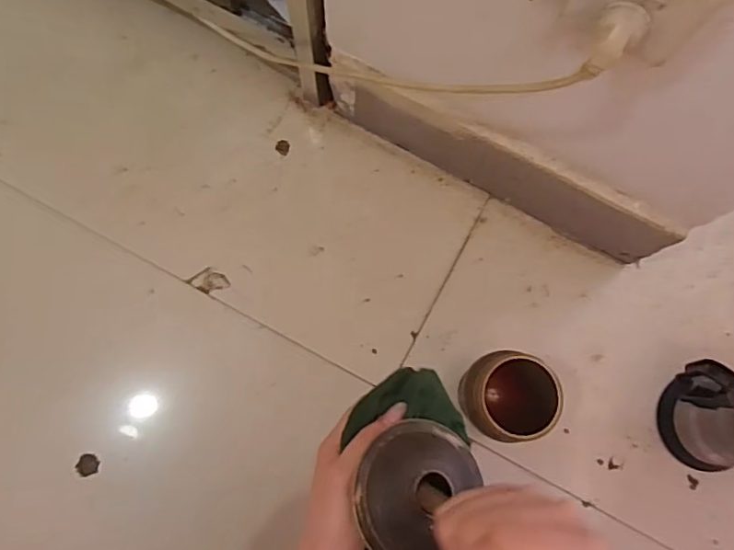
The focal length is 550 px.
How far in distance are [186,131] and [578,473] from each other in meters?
0.693

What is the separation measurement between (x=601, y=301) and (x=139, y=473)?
2.081ft

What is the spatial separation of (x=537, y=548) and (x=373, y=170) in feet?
2.011

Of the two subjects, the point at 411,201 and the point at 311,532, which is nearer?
the point at 311,532

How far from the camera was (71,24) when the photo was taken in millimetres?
786

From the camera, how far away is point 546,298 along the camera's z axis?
0.739 m

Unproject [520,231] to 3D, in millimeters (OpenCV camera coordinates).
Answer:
(210, -60, 751)

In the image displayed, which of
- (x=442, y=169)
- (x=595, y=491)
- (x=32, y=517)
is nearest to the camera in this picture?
(x=595, y=491)

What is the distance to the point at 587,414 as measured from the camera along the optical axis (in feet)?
2.328

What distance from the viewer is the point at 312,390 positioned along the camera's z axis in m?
0.704

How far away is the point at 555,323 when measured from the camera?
2.403 ft

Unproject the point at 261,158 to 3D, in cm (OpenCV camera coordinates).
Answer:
(-14.7, -16.2, 76.3)

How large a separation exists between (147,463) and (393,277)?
1.278 feet

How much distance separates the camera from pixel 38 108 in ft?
2.495

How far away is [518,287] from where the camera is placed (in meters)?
0.742

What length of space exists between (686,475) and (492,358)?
32.4 centimetres

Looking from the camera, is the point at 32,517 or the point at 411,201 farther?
the point at 32,517

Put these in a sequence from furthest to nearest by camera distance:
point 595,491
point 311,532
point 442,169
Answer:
1. point 442,169
2. point 595,491
3. point 311,532

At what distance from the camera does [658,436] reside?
702 millimetres

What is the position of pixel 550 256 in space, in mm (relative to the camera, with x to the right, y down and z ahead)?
(249, -26, 748)

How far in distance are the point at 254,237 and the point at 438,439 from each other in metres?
0.471

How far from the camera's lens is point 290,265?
0.736 metres
